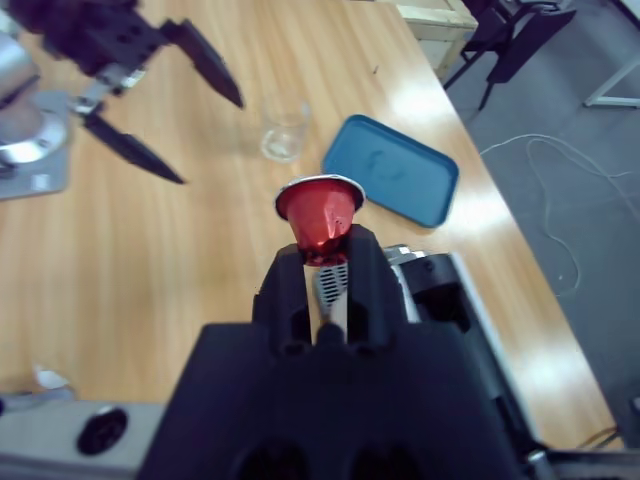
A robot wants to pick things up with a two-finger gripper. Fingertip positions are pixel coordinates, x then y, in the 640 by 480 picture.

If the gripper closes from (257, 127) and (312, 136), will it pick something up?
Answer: Yes

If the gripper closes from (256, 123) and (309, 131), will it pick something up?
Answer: Yes

